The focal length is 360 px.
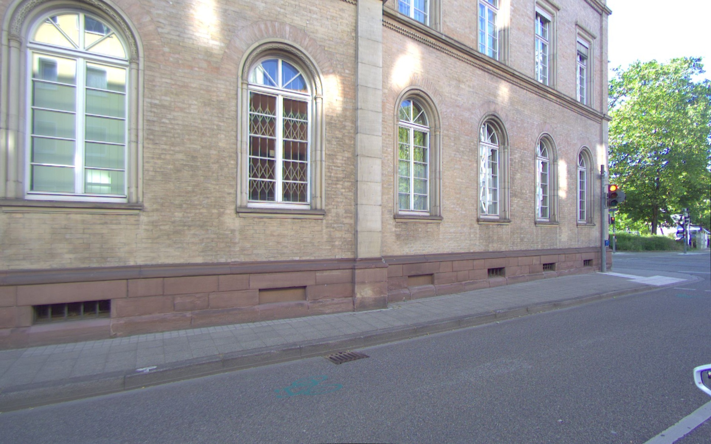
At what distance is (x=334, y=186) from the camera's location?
22.3ft

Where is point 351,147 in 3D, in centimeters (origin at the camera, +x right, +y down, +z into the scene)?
(-13, -142, 694)

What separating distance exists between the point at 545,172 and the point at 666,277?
532cm

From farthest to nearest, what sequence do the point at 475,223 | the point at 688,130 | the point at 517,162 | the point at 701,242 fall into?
the point at 701,242 → the point at 688,130 → the point at 517,162 → the point at 475,223

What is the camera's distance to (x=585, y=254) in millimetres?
13675

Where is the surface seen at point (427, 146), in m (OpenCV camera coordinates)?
(1.68, -1.82, 8.85)

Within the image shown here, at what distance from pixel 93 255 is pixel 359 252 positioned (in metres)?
4.16

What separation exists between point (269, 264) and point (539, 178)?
10.4m

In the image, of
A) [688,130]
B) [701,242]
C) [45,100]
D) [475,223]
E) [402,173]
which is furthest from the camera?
[701,242]

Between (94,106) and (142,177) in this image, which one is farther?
(94,106)

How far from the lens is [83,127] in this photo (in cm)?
567

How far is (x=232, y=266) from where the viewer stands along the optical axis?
5.85 metres

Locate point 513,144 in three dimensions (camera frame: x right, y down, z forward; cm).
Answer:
(464, -232, 1089)

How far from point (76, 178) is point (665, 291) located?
1296 centimetres

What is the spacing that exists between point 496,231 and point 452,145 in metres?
2.82

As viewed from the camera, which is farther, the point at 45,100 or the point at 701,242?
the point at 701,242

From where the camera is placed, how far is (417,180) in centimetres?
887

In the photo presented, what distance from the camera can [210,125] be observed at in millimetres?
5768

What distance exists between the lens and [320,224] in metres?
6.66

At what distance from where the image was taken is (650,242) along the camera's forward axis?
1209 inches

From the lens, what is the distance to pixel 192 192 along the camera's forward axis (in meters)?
5.65

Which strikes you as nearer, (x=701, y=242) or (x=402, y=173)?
(x=402, y=173)

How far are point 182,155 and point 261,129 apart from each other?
59.9 inches
